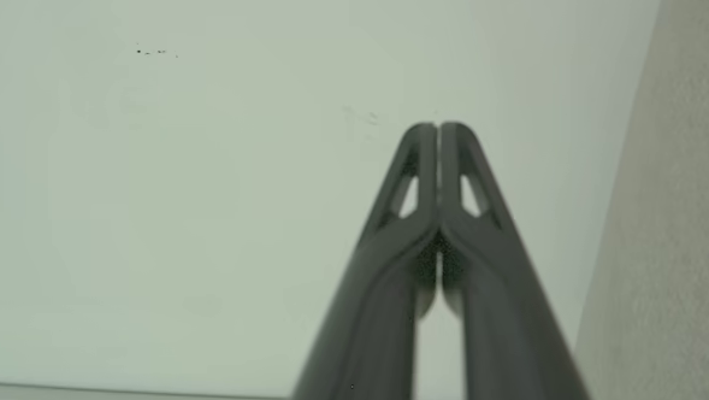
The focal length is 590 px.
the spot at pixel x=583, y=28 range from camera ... 58.9 centimeters
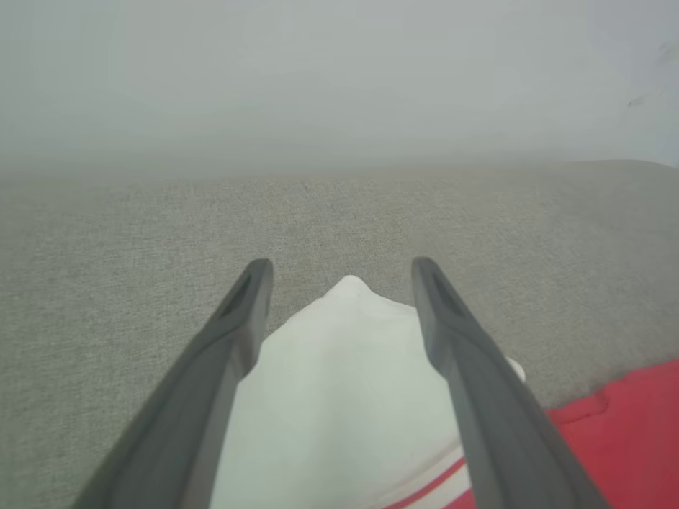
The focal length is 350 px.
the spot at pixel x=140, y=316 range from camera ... 19.9 centimeters
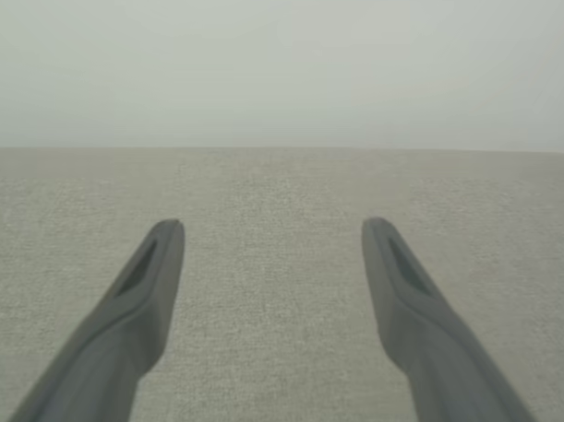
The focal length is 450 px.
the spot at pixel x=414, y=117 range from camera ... 64.6 centimeters
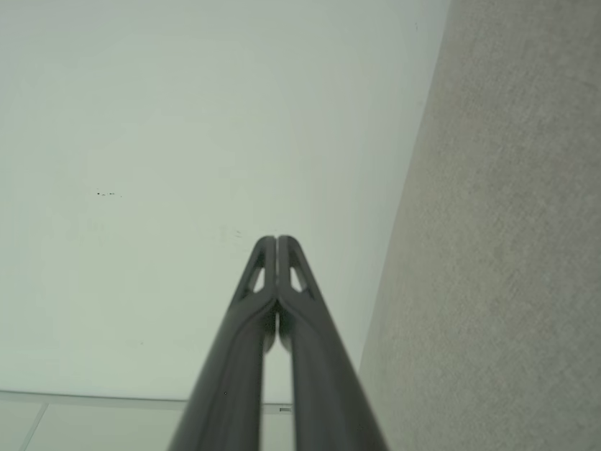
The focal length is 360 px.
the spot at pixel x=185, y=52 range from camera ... 51.6 centimeters
